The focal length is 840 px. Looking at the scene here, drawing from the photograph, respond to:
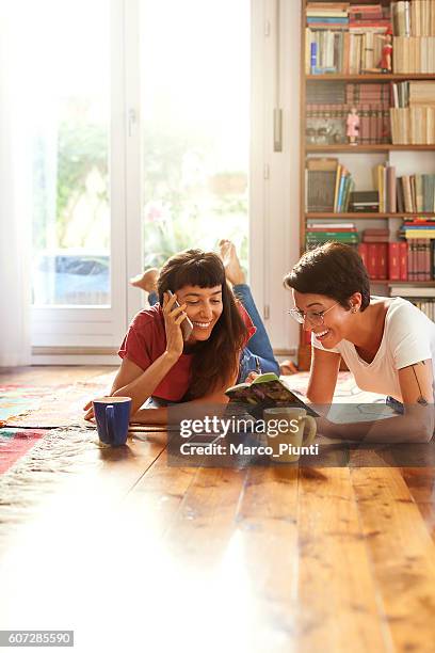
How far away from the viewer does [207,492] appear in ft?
4.48

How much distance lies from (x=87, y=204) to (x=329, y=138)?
1.55m

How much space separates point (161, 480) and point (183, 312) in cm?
77

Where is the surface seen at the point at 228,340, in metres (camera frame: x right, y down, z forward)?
(0.03, 0.04, 2.29)

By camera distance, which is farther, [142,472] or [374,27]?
[374,27]

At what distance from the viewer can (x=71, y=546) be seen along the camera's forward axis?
117 cm

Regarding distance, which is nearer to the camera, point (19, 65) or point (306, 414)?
point (306, 414)

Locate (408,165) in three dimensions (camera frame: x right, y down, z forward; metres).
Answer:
(1.14, -0.95, 5.01)

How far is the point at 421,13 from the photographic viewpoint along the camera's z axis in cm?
479

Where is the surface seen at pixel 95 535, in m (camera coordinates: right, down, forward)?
(-0.18, 0.30, 1.21)

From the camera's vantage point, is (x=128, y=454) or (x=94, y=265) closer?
(x=128, y=454)

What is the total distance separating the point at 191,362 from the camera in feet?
7.65

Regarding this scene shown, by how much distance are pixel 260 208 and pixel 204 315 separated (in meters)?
3.07

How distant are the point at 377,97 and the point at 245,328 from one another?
118 inches

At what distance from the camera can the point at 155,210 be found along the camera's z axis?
5297mm

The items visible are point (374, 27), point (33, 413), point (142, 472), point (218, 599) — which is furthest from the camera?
point (374, 27)

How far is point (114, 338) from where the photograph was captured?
5336 mm

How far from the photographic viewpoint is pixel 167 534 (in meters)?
1.18

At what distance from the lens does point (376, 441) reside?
5.58 ft

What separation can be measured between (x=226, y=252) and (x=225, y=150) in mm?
1717

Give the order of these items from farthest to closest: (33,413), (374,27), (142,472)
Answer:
(374,27)
(33,413)
(142,472)

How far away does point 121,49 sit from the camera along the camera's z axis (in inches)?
204

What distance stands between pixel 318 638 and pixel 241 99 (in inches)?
185
